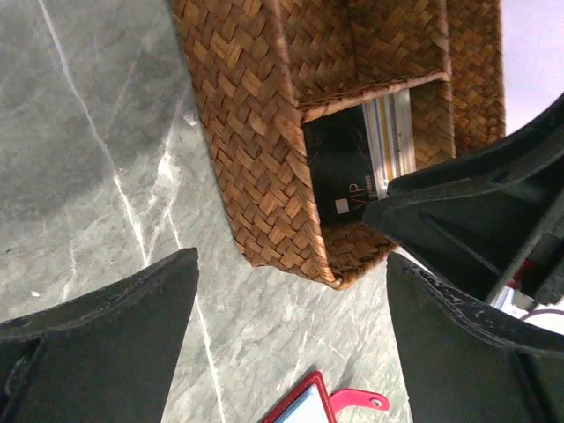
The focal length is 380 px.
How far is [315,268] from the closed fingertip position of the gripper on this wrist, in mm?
48

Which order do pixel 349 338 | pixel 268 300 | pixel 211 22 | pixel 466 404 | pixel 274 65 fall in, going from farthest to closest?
pixel 349 338 → pixel 268 300 → pixel 211 22 → pixel 274 65 → pixel 466 404

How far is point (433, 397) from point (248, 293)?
180mm

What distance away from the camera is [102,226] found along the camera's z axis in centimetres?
19.4

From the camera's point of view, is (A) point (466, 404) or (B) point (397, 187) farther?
(B) point (397, 187)

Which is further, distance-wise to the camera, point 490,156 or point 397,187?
point 397,187

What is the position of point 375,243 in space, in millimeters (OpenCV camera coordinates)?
(61, 21, 244)

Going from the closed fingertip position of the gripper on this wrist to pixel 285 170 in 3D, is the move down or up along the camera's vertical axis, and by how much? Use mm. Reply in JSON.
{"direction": "up", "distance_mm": 38}

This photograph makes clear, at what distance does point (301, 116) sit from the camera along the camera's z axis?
170mm

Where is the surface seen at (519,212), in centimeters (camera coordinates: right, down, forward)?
(10.7, 0.1, 16.4)

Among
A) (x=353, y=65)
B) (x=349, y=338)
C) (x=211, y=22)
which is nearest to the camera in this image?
(x=211, y=22)

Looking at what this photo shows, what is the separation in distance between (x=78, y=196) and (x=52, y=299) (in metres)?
0.049

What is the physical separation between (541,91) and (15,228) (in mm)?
525

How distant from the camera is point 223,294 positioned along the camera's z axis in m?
0.246

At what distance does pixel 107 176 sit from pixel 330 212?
5.81 inches

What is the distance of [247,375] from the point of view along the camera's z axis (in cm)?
26.6

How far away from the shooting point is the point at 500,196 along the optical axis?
16.5cm

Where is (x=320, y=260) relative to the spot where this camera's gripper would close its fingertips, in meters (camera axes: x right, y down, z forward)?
(0.016, 0.006, 0.040)

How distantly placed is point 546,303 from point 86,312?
0.600ft

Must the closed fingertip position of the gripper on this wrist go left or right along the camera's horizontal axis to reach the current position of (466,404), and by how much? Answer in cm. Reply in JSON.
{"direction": "right", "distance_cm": 3.3}

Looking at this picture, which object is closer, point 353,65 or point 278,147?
point 278,147

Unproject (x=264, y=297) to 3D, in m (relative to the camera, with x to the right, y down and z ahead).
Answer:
(-0.012, 0.061, 0.270)

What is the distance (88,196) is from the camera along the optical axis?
18.8cm

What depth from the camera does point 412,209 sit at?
0.641 ft

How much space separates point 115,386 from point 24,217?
11.8 cm

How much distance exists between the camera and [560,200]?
0.460 ft

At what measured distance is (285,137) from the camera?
6.85 inches
